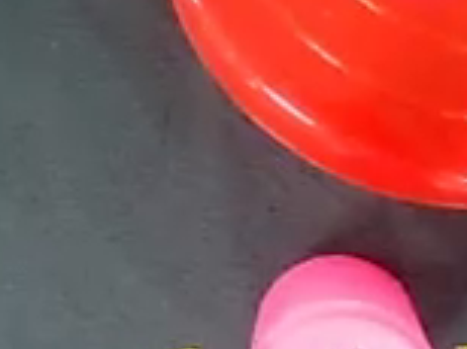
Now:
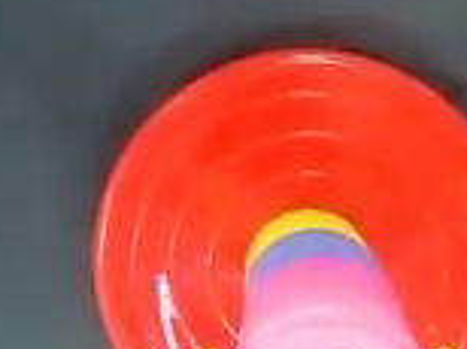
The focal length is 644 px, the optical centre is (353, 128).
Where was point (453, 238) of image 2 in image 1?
out of view
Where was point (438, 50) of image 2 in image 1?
out of view
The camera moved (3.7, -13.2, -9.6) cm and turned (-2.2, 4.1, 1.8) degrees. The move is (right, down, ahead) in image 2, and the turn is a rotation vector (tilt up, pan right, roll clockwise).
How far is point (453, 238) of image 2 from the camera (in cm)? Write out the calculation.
Match in image 1: out of view, so can't triangulate
Estimated depth ≈ 24.3 cm
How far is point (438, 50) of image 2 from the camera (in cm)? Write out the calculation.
Match in image 1: out of view, so can't triangulate
Estimated depth ≈ 26.9 cm
